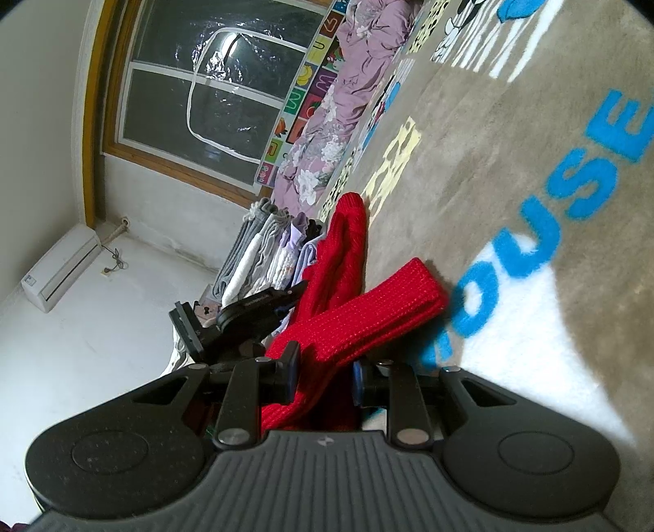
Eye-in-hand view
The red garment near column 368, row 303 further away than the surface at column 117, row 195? nope
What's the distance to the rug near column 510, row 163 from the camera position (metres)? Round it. 0.11 m
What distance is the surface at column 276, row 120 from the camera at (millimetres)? 1630 mm
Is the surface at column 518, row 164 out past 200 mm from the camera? nope
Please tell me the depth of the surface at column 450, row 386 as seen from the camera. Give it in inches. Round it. 3 in
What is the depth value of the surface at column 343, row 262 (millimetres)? 270 mm
